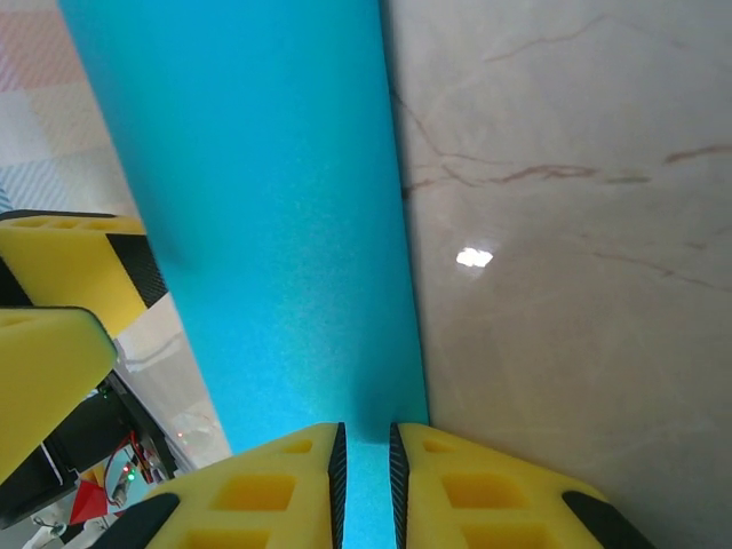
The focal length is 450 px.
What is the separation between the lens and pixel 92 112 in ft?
0.56

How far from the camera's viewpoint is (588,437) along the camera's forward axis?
63 mm

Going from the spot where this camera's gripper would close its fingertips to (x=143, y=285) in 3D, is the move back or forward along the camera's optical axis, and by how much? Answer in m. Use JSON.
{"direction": "forward", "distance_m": 0.062}

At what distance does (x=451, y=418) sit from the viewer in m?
0.08

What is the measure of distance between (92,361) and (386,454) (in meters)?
0.07

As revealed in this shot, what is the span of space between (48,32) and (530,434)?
0.21 metres

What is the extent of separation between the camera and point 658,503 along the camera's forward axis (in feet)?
0.19

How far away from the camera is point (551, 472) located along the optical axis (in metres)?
0.07

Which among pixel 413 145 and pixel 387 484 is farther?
pixel 387 484

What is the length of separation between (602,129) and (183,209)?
0.09m

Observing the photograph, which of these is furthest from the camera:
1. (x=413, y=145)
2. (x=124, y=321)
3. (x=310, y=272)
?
(x=124, y=321)

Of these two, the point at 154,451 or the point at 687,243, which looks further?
the point at 154,451

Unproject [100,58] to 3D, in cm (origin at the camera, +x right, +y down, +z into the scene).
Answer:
(-5.6, -4.7, 9.6)

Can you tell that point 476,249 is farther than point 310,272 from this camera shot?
No

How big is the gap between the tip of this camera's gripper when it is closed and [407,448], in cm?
1.8

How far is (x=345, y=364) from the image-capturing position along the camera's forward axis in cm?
9.1

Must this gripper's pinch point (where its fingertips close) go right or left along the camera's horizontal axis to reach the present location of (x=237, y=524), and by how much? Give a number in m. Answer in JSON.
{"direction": "left", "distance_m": 0.017}

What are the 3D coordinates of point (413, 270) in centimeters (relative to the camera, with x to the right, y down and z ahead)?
(0.9, -0.1, 7.6)

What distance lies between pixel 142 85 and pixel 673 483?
0.11 meters

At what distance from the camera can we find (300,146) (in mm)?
73

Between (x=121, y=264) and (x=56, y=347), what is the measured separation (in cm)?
6.4

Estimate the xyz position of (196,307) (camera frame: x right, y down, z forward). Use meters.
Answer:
(-0.043, 0.008, 0.118)

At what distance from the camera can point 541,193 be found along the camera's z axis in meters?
0.05

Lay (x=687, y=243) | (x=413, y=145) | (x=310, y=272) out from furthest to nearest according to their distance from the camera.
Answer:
(x=310, y=272) → (x=413, y=145) → (x=687, y=243)

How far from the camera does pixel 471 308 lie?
0.227 feet

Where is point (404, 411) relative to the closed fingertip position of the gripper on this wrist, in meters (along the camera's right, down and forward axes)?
(0.007, -0.008, -0.004)
